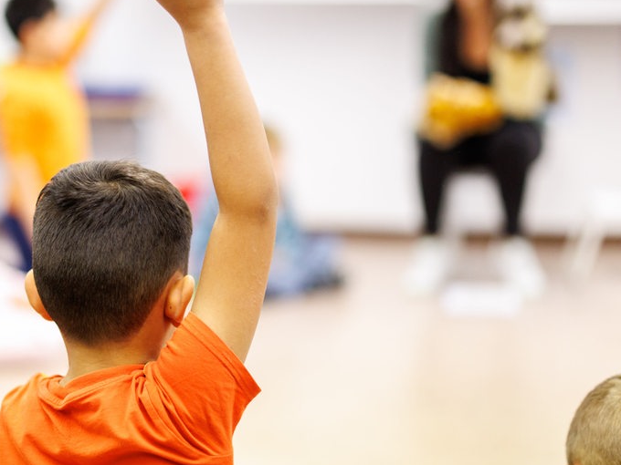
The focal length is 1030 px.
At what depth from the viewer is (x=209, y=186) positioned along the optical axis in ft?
14.1

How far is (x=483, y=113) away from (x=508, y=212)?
421mm

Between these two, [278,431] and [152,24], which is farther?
[152,24]

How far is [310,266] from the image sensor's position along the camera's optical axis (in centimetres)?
401

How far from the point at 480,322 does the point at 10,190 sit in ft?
5.78

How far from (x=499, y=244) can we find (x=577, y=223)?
40 cm

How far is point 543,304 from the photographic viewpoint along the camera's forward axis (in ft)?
12.4

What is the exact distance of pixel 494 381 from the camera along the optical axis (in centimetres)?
290

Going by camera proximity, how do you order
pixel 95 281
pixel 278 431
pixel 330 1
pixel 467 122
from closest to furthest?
pixel 95 281 < pixel 278 431 < pixel 467 122 < pixel 330 1

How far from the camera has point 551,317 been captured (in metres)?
3.61

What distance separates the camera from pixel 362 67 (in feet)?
16.2

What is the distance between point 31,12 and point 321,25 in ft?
5.42

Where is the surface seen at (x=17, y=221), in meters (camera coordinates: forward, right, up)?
(3.74, -1.08, 0.04)

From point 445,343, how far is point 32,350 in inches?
50.2

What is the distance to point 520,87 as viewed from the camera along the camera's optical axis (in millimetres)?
4069

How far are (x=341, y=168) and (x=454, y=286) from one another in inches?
46.4

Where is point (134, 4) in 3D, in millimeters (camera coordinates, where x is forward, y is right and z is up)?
(5087, -873, 1139)

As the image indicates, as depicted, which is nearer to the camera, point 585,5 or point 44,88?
point 44,88

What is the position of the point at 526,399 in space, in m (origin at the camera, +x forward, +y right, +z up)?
(2.74, 0.56, -0.43)

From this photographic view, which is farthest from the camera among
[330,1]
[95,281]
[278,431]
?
[330,1]

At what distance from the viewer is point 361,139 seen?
5.00 metres

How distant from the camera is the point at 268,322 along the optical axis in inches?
140

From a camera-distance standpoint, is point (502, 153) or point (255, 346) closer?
point (255, 346)
